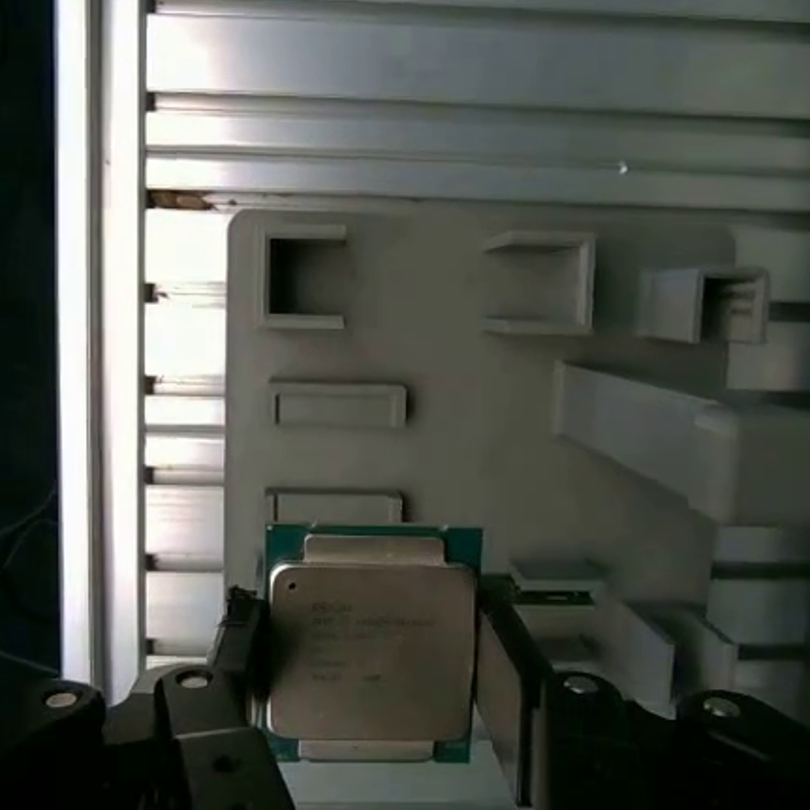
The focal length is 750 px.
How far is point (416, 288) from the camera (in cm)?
31.2
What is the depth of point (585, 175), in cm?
31.6
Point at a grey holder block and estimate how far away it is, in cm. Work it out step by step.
Position in the image: (688, 303)
Edges: (641, 305), (767, 305)
Size in the image = 767 - 641 = 126 px
Physical size ≈ 4.7 cm
Distance from the camera = focal length * physical size / size in the image = 750 * 4.7 / 126 = 28.0 cm
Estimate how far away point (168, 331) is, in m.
0.32
